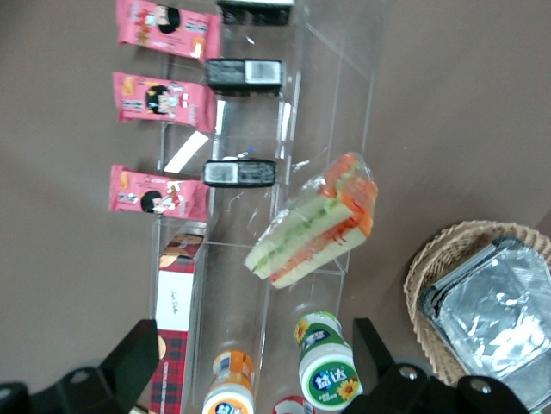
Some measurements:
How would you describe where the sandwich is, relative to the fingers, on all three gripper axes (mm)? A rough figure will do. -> 44 mm to the right, 32 mm up and 86 mm forward from the fingertips.
